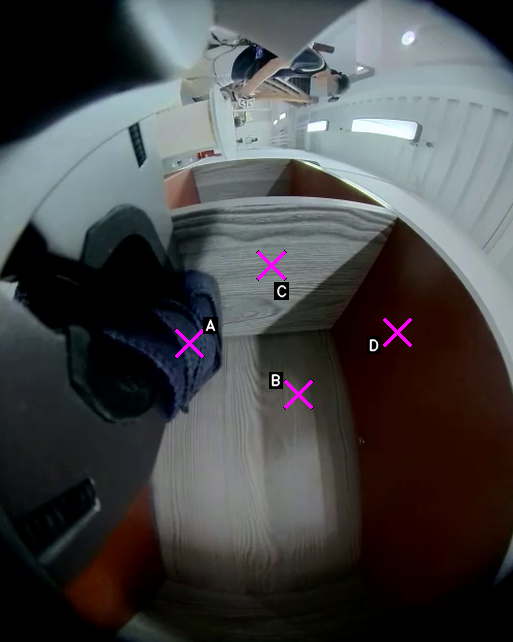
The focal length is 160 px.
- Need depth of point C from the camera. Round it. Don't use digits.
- ten centimetres
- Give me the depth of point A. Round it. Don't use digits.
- nine centimetres
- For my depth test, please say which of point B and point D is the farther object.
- point B
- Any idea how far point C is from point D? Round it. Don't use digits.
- nine centimetres
